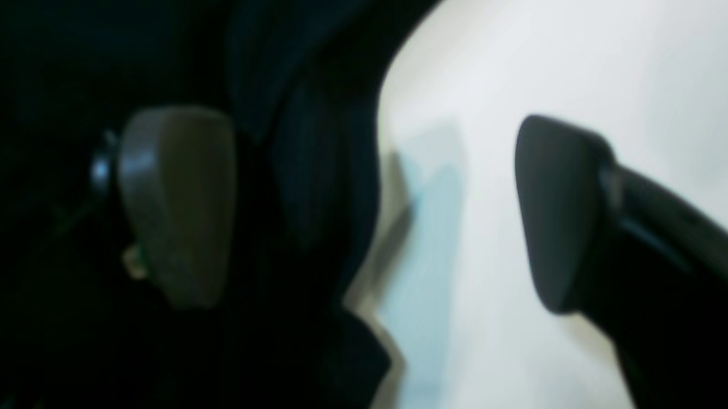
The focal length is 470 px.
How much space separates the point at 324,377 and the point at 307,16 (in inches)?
3.51

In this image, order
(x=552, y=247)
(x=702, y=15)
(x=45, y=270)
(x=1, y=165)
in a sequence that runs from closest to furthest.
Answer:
(x=45, y=270) → (x=552, y=247) → (x=1, y=165) → (x=702, y=15)

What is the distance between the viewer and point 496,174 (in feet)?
0.463

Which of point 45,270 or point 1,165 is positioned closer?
point 45,270

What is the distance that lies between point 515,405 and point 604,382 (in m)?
0.033

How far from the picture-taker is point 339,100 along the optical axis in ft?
0.364

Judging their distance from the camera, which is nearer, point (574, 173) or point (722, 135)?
point (574, 173)

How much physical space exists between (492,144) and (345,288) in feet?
0.199

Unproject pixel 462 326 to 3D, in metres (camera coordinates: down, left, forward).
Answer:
(0.039, -0.032, 0.151)

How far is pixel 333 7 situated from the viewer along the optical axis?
0.339 feet

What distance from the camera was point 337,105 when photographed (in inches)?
4.35

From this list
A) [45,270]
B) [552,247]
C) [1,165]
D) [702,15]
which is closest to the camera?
[45,270]

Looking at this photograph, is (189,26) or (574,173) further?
(189,26)

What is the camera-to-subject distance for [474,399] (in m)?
0.158

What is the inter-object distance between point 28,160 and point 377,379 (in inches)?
4.11

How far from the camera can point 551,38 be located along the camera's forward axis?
13.4cm

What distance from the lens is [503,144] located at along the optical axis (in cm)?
13.9

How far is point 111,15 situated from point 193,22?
19 mm

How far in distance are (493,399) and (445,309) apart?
3.8 cm

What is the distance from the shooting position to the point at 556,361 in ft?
0.522

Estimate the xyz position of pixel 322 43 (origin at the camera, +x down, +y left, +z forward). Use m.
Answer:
(-0.037, 0.009, 0.105)

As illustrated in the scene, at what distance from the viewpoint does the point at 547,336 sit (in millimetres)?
156

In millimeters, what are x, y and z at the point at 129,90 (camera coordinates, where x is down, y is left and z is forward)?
(-27, 55, 111)
